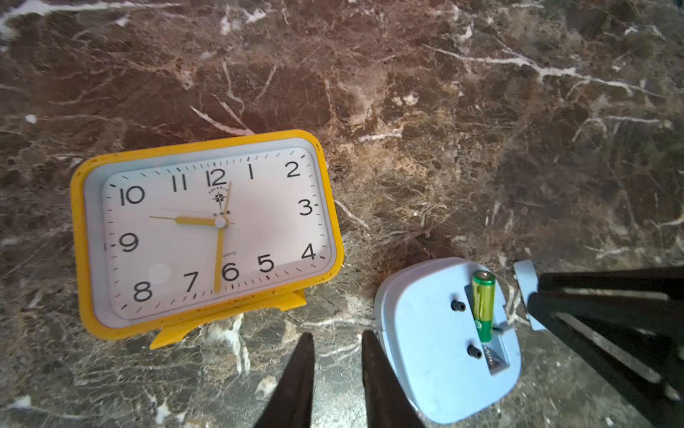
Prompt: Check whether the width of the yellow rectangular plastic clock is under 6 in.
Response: yes

